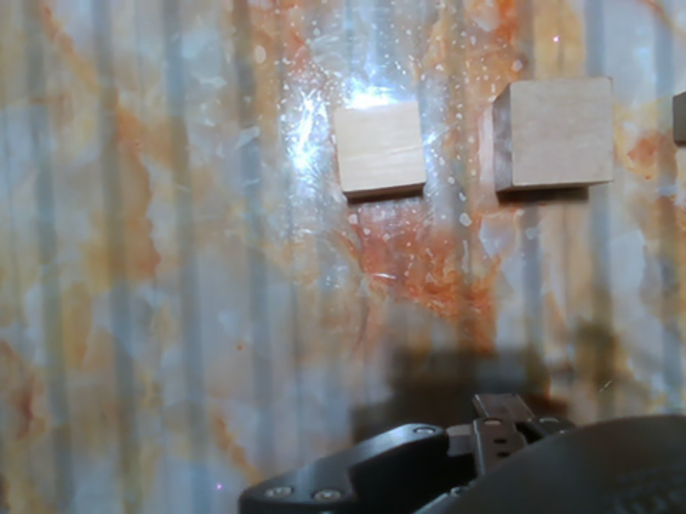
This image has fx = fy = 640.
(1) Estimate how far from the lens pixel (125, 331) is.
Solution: 43.8 cm
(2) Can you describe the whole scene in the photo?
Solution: Two pale, wood-like cubes sit on a glossy, patterned surface, and part of another darker object shows at the right edge. A dark mechanical gripper reaches in from the bottom and casts a shadow. A bright reflection glares near the left cube.
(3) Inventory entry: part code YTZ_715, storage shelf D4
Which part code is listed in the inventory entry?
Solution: YTZ_715
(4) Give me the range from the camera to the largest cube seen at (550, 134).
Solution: 35.5 cm
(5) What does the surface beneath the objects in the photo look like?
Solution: It is a shiny, marble-patterned surface in white, grey and orange tones with bluish-grey stripes.
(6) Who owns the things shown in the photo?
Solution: The photo doesn't show who owns them, so I can't tell.
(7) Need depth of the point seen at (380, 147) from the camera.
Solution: 37.4 cm
